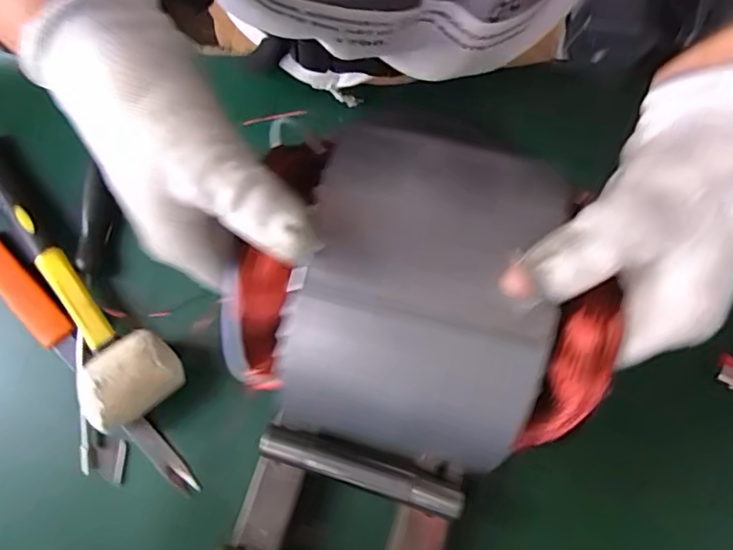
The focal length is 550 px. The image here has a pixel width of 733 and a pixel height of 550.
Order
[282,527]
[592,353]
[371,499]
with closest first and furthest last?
[592,353]
[282,527]
[371,499]

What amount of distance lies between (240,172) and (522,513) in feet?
1.250

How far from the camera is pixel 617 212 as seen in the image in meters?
0.198

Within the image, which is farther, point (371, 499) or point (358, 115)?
point (358, 115)

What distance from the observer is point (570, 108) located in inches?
17.90

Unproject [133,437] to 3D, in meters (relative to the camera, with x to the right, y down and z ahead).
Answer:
(-0.175, 0.120, 0.405)

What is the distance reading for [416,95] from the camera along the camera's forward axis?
48.2 cm

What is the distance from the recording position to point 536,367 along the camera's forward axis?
21.9 centimetres

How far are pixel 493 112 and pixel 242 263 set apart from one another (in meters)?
0.327

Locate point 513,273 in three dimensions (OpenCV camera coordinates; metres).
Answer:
(0.054, -0.001, 0.206)

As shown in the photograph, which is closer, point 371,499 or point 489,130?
point 371,499

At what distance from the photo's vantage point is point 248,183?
0.610ft

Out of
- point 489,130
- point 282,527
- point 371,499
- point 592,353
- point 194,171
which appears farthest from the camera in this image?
point 489,130

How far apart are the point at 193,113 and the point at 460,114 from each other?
1.128 ft

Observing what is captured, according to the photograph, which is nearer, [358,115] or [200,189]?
[200,189]

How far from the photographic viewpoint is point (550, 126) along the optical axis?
1.519 ft

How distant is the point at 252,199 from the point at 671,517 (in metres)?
0.411

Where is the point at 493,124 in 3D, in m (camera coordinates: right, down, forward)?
(0.109, -0.131, 0.477)

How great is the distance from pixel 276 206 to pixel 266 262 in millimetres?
44

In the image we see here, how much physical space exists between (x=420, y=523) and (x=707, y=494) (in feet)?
0.729

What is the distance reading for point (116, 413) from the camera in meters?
0.372

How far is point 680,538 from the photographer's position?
42.0 centimetres
